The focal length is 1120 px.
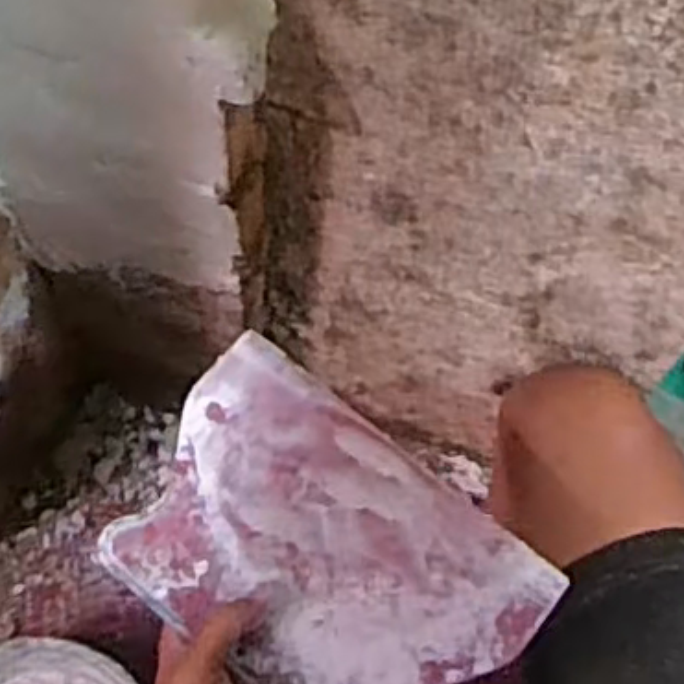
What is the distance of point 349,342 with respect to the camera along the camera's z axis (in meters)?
0.903

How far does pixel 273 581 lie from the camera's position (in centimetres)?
57.0

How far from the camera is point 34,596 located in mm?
975

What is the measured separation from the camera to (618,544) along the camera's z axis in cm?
69.4

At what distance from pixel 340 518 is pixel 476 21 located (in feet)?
0.851

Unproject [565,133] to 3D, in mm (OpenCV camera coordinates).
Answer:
(116, -108, 577)

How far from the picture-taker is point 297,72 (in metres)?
0.617

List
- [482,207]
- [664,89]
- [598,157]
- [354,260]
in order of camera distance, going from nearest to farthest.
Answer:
[664,89]
[598,157]
[482,207]
[354,260]

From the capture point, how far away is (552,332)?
76.1 centimetres

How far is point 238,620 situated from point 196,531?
5.5 cm

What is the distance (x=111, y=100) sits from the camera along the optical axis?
25.48 inches

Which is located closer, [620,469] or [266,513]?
[266,513]

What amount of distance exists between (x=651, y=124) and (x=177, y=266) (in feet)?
1.183

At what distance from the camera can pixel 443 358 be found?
0.860 meters

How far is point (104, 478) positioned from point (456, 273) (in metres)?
0.433

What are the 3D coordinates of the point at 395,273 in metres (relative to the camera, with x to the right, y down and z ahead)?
(0.037, -0.047, 0.774)

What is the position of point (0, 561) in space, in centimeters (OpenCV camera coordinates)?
(-29.8, 19.2, 98.2)

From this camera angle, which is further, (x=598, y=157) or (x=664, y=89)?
(x=598, y=157)

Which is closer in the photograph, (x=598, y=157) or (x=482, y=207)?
(x=598, y=157)

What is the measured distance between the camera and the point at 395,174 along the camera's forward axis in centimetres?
66.9

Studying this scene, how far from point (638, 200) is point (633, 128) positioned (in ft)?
0.195

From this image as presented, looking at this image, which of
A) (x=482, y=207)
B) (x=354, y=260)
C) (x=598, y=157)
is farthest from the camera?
(x=354, y=260)
